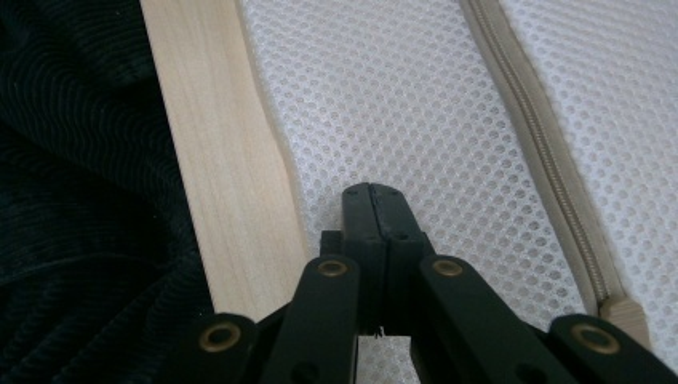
### Give the pixel coordinates of the beige zipper.
(542, 136)

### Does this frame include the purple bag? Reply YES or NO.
NO.

### Say the depth of the spot at (261, 306).
11.2 cm.

